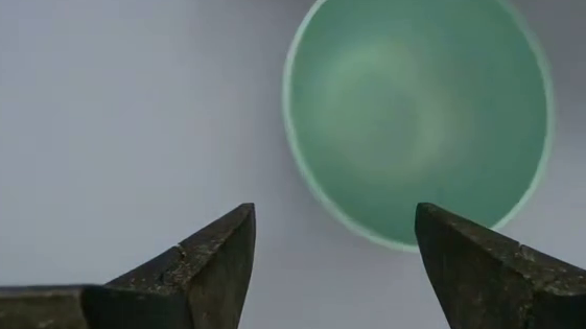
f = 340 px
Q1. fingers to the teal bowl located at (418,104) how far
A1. 18 centimeters

